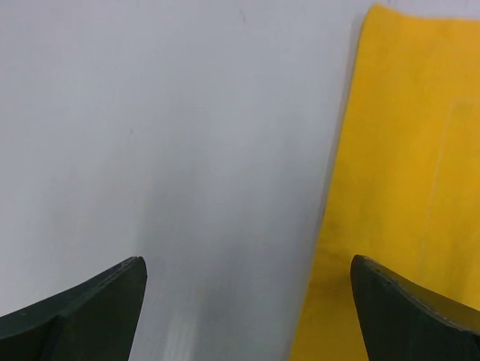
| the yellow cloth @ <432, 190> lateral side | Right |
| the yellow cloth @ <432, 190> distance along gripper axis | 3.2 cm |
